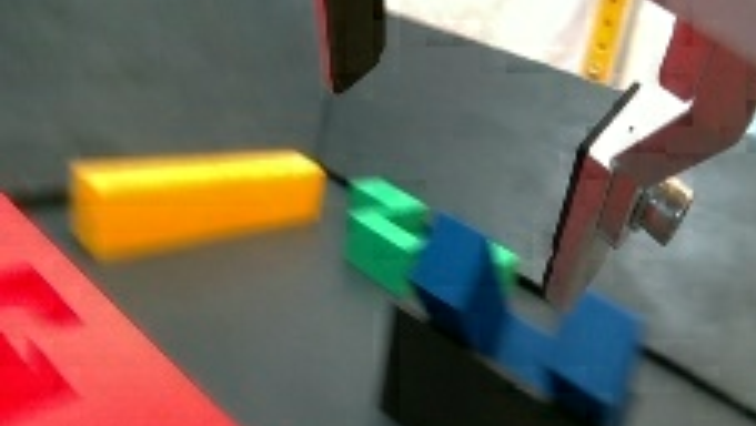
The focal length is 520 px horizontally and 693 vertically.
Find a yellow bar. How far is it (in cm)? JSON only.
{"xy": [121, 208], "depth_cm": 33.9}
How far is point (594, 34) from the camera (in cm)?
59.7
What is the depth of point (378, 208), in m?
0.480
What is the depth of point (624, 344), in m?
0.205
